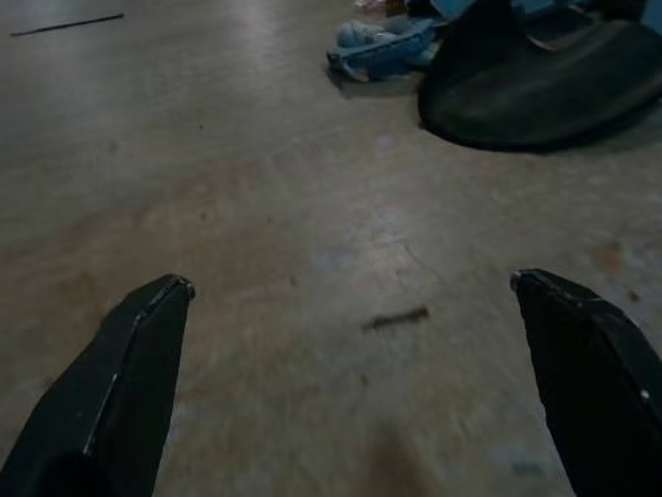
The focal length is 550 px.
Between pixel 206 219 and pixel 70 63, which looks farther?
pixel 70 63

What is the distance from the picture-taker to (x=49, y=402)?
70 mm

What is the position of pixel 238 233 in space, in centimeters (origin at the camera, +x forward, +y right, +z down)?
(21.3, -3.6, -0.6)

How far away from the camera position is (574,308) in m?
0.089

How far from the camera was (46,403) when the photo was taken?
0.230 ft

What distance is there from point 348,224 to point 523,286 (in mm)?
106

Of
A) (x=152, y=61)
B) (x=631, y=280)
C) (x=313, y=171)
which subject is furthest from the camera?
(x=152, y=61)

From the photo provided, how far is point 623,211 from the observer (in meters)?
0.200

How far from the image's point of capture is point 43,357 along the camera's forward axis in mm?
178

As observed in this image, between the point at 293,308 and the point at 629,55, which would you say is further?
the point at 629,55

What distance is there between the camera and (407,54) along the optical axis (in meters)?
0.304

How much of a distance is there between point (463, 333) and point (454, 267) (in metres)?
0.028

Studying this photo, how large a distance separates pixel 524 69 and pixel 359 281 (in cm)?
15.4

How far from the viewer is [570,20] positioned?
0.332 meters

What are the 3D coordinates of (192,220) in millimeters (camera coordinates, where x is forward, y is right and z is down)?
(222, -56, -11)

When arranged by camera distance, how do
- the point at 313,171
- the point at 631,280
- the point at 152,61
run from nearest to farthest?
the point at 631,280 < the point at 313,171 < the point at 152,61

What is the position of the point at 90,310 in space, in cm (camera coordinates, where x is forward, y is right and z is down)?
(19.2, -8.4, 2.2)

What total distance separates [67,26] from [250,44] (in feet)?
0.584

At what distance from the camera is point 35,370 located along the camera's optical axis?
17.5cm

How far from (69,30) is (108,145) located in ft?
0.661

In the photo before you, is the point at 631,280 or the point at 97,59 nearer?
the point at 631,280

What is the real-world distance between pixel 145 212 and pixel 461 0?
0.751ft

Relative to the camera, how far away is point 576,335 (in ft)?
0.285
